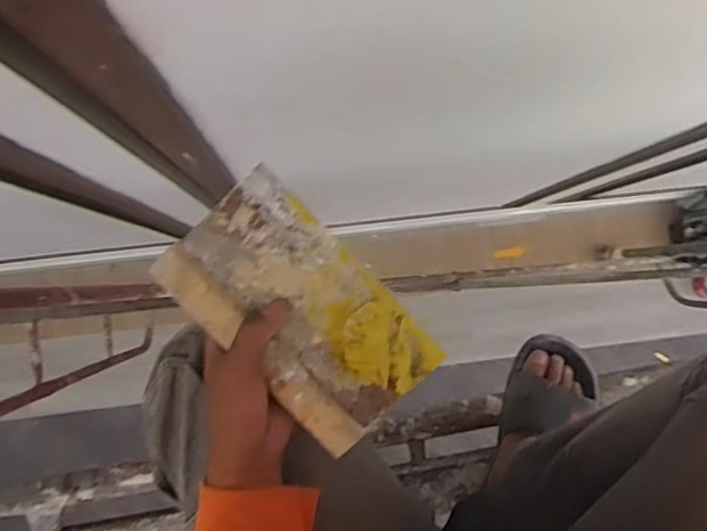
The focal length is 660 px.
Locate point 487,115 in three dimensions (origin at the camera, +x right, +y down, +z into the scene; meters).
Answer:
(0.365, -0.407, 1.787)

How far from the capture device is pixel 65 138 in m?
0.93

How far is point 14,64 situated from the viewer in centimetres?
50.7

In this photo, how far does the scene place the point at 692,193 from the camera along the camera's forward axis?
2.58 m

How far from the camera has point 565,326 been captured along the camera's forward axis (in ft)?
9.02

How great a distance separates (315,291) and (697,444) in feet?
1.02

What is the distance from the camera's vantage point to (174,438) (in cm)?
55.3

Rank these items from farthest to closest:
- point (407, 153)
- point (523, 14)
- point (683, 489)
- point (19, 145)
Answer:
point (407, 153) > point (523, 14) > point (19, 145) > point (683, 489)

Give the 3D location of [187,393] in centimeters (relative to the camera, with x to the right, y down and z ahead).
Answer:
(-13.9, 10.7, 55.1)

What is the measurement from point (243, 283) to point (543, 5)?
133.5cm

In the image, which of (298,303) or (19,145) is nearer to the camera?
(298,303)

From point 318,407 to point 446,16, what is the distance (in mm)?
1336

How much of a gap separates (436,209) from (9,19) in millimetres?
1726

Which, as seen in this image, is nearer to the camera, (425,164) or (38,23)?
(38,23)

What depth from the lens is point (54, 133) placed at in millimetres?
904

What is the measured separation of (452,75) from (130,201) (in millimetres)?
913

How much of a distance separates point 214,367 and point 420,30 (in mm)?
1316

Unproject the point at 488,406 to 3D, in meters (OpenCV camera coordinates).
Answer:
(0.182, 0.189, 0.884)

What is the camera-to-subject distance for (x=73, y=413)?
2580 millimetres

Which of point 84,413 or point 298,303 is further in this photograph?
point 84,413

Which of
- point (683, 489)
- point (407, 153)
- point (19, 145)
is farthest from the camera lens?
point (407, 153)

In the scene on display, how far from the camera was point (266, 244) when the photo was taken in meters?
0.48

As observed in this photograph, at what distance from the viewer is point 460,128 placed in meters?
1.85
